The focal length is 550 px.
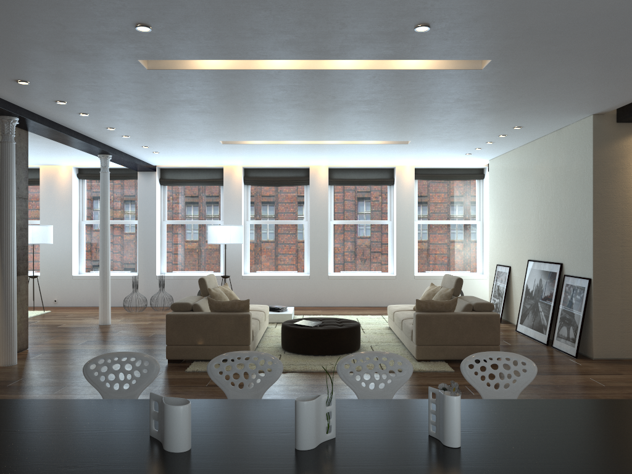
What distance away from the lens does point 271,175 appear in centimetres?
1197

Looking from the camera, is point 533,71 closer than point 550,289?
Yes

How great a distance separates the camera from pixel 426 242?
1202 cm

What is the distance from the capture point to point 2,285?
6.33 metres

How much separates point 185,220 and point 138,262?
135 cm

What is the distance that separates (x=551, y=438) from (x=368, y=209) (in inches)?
397

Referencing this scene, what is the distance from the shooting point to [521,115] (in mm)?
6769

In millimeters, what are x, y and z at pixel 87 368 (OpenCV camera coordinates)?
(-1282, 741, 3076)

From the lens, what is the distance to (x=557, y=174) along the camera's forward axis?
7.69 metres

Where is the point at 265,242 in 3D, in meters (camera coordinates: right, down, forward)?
(-1.10, 0.13, 12.02)

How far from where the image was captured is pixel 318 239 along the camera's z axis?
38.3ft

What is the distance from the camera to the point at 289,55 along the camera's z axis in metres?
4.52

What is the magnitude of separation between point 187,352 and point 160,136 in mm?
3413

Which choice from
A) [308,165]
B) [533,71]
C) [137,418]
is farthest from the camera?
[308,165]

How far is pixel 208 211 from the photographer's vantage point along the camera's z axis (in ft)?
39.6

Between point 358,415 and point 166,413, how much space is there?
82 cm

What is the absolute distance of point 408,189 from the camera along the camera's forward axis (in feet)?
38.4

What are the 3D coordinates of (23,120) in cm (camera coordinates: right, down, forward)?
(-349, -140, 654)

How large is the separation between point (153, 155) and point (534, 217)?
666cm

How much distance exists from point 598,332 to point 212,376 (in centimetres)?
542

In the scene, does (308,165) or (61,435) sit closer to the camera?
(61,435)

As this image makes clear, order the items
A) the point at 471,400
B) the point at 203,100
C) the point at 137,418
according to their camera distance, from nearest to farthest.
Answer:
the point at 137,418
the point at 471,400
the point at 203,100

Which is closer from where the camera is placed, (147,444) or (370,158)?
(147,444)
